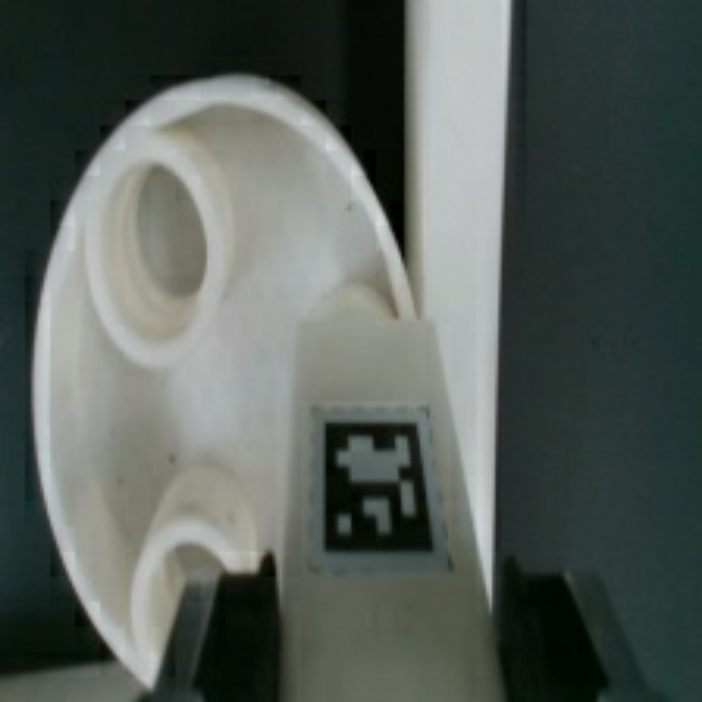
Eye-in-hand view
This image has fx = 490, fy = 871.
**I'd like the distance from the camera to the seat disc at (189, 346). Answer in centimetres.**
Around 14.6cm.

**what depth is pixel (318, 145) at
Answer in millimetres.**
137mm.

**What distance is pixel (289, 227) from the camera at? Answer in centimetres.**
Maybe 15.3cm.

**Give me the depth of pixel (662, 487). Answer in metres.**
Close to 0.184m.

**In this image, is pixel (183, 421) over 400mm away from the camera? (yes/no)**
No

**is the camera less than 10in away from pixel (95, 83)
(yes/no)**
Yes

